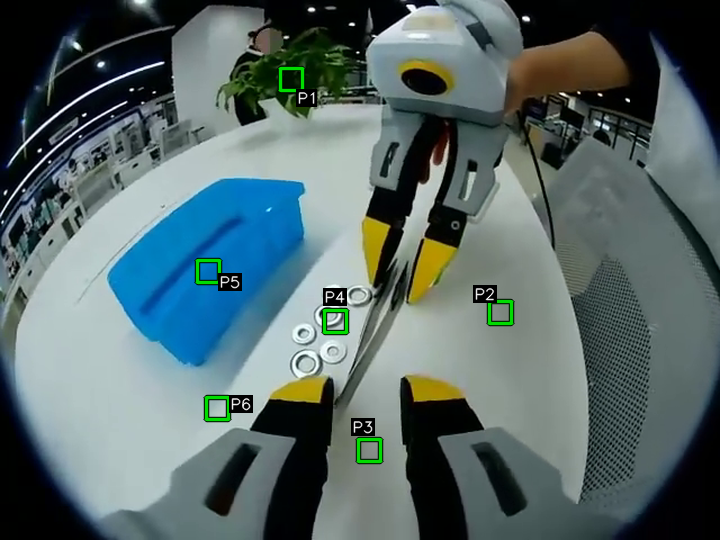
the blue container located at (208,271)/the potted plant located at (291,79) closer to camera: blue container
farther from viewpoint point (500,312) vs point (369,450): point (500,312)
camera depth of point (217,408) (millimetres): 103
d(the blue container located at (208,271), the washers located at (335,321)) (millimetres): 87
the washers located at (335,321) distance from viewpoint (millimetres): 152
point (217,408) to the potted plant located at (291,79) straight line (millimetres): 661
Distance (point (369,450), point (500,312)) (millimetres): 131
